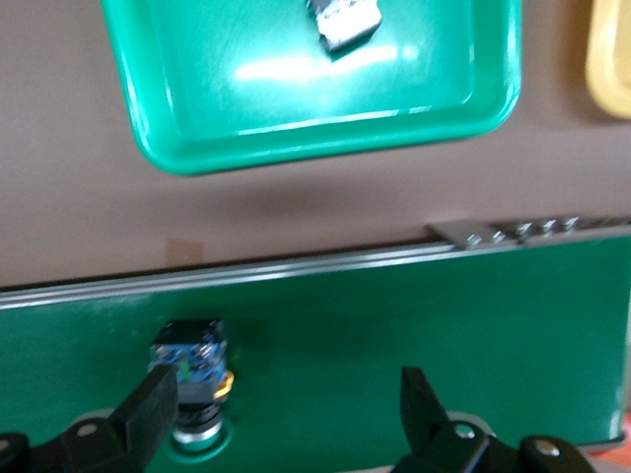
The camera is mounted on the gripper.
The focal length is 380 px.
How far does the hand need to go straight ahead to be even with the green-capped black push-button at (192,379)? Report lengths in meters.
approximately 0.045 m
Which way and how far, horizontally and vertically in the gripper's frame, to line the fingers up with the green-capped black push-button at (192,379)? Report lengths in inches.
2.3 in to the left / 1.0 in down
